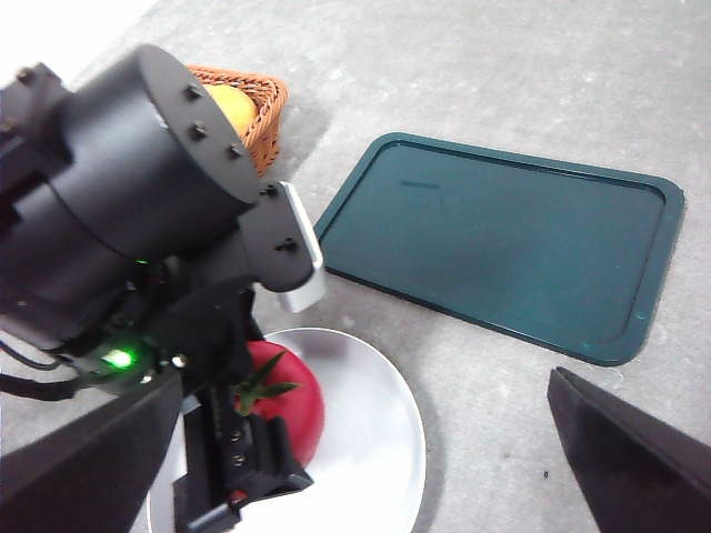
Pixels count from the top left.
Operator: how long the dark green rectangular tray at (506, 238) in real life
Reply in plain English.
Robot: Tip to tip, the dark green rectangular tray at (506, 238) measures about 26.7 centimeters.
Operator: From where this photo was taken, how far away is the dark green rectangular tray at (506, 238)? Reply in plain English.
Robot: From the lens, the dark green rectangular tray at (506, 238) is about 38.9 centimeters away.
